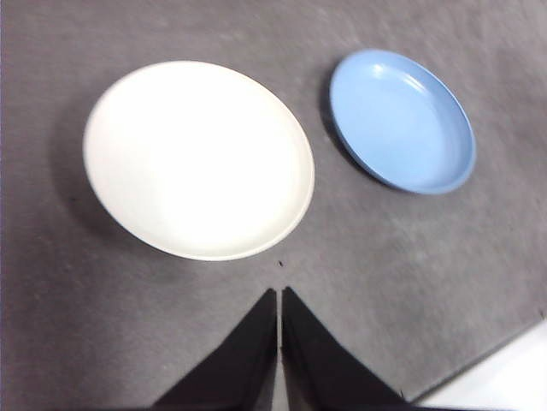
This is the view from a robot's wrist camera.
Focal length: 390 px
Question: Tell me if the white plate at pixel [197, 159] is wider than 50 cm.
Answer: No

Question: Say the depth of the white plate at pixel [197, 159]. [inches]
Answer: 14.5 in or so.

